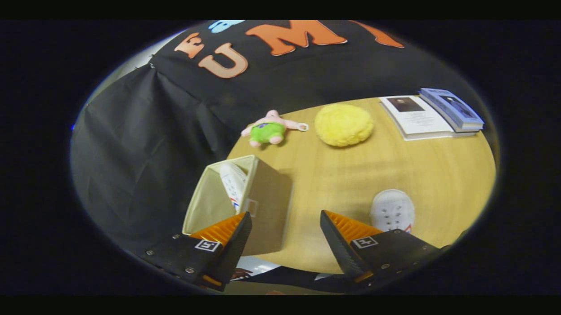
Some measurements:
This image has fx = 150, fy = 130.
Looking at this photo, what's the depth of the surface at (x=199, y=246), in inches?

2.5 in.

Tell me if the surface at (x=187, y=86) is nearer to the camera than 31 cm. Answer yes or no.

No.

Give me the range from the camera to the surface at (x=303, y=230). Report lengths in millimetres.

293 mm.

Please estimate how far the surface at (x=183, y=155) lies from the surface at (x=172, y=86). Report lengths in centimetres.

54.7 cm.

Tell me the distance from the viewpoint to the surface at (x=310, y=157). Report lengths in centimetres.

42.3 cm.

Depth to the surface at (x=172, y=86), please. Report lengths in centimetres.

64.9 cm.

